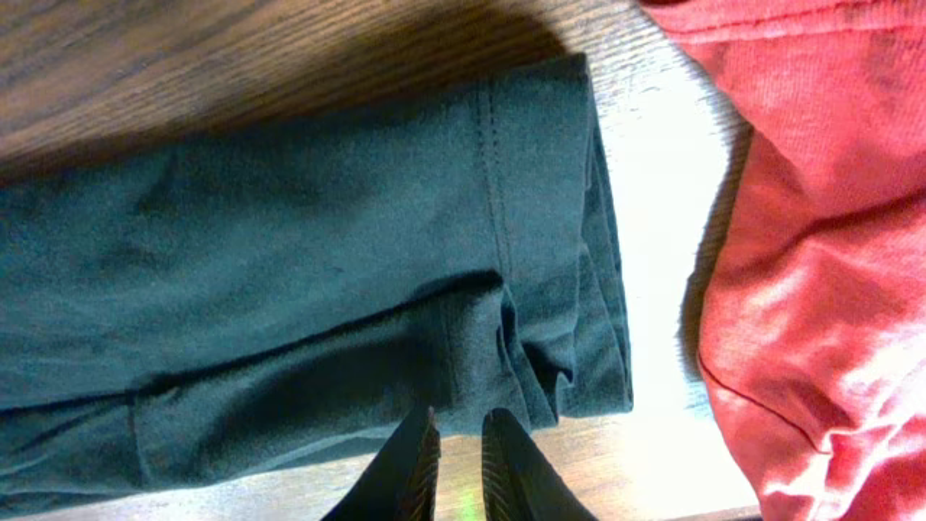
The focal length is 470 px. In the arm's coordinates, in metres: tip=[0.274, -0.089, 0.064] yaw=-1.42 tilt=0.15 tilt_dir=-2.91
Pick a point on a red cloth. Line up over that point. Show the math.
Red cloth: pixel (815, 317)
Going straight down, the gripper lands at: (457, 263)
Gap right in the image ≈ 0.106 m
Gap up in the image ≈ -0.009 m
Image right, in the arm's axes = (cos(yaw), sin(yaw)) = (cos(-1.42), sin(-1.42)) = (0.150, -0.989)
Image up, in the arm's axes = (-sin(yaw), cos(yaw)) = (0.989, 0.150)
Move = gap right × image right + gap up × image up = 0.106 × (0.150, -0.989) + (-0.009) × (0.989, 0.150) = (0.007, -0.106) m
New position = tip + move = (0.274, -0.089) + (0.007, -0.106) = (0.281, -0.195) m
Distance to move = √(0.007² + (-0.106)²) = 0.106 m
Already lined up (within 0.02 m)? 0.106 ≥ 0.02, so no
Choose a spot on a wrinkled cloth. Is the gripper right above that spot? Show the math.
Wrinkled cloth: pixel (304, 275)
Going straight down, the gripper lands at: (457, 263)
Gap right in the image ≈ -0.048 m
Gap up in the image ≈ -0.003 m
Image right, in the arm's axes = (cos(yaw), sin(yaw)) = (cos(-1.42), sin(-1.42)) = (0.150, -0.989)
Image up, in the arm's axes = (-sin(yaw), cos(yaw)) = (0.989, 0.150)
Move = gap right × image right + gap up × image up = -0.048 × (0.150, -0.989) + (-0.003) × (0.989, 0.150) = (-0.010, 0.047) m
New position = tip + move = (0.274, -0.089) + (-0.010, 0.047) = (0.264, -0.042) m
Distance to move = √((-0.010)² + 0.047²) = 0.048 m
Lined up (within 0.02 m)? 0.048 ≥ 0.02, so no
